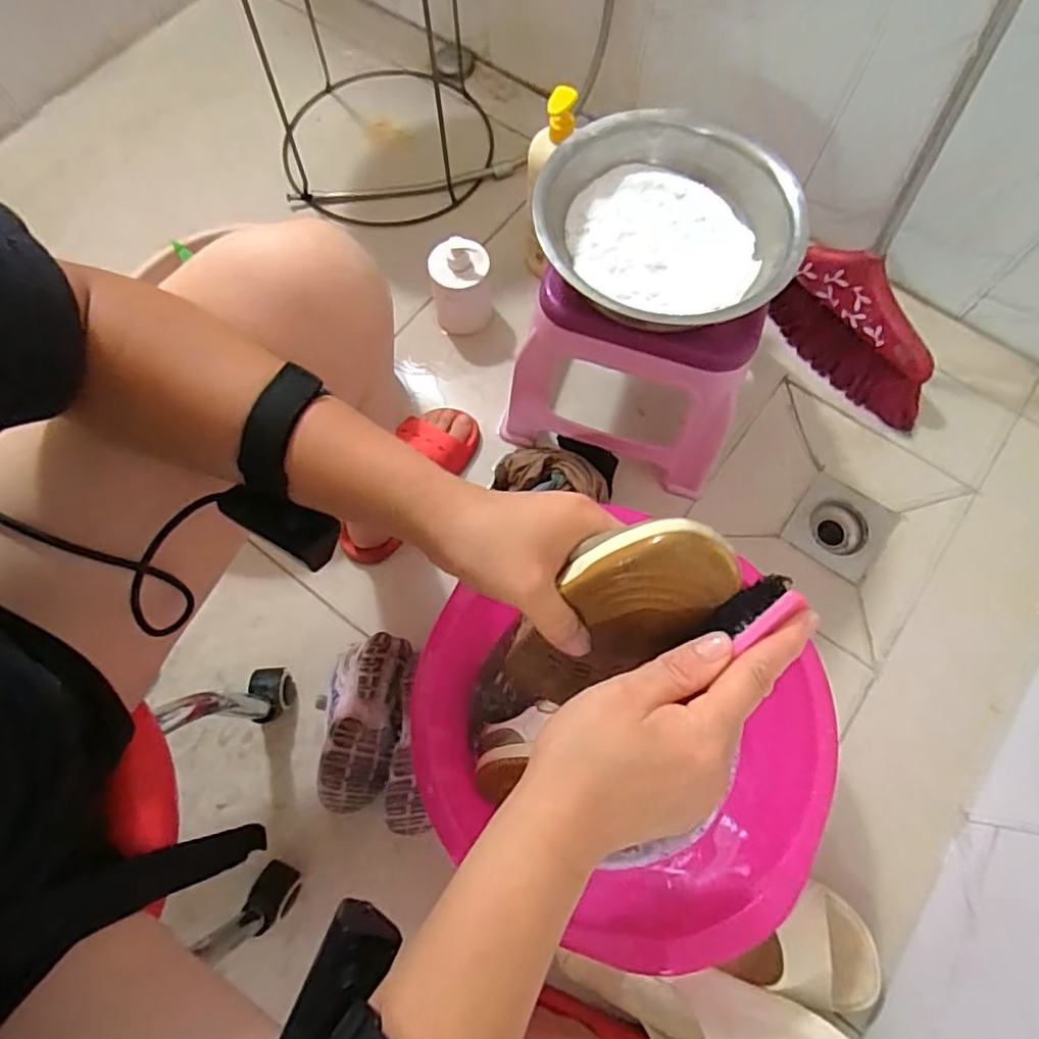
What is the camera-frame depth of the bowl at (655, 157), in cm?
62.8
